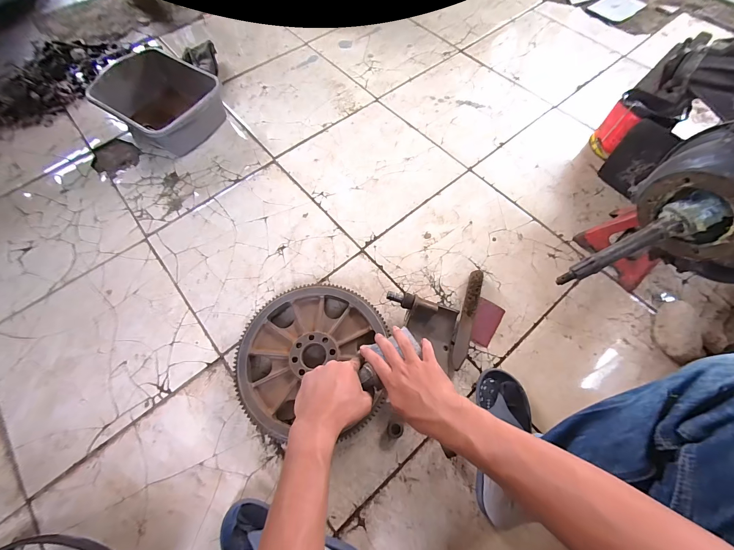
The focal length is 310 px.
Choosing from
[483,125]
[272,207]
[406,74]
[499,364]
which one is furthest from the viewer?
[406,74]

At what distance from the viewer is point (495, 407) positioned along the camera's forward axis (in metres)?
0.587

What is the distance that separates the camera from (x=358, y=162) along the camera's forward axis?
2.951ft

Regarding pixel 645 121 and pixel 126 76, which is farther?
pixel 126 76

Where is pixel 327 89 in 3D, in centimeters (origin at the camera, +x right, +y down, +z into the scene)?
(-12.9, -60.5, 101.9)

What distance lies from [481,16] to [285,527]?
5.260ft

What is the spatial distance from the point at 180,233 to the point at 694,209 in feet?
3.398

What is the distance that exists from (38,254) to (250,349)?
0.607m

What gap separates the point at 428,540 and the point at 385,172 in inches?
32.69

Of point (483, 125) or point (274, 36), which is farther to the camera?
point (274, 36)

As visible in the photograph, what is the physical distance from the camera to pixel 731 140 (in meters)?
0.413

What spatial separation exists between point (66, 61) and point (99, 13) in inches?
11.48

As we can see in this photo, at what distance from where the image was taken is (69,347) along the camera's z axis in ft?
2.287

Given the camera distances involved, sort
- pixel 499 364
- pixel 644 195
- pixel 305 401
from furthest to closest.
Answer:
pixel 499 364 > pixel 644 195 > pixel 305 401

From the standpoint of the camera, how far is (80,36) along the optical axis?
1.097 meters

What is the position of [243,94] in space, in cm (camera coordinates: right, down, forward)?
(-40.1, -58.7, 101.7)

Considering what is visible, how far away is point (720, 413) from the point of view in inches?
10.17

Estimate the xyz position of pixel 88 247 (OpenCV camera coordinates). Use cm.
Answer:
(-71.2, -7.1, 79.7)

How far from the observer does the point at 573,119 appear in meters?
0.972

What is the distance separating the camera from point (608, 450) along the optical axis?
13.52 inches

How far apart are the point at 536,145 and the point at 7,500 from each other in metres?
1.443

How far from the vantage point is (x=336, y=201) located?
0.854 m

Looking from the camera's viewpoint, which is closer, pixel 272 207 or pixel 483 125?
pixel 272 207
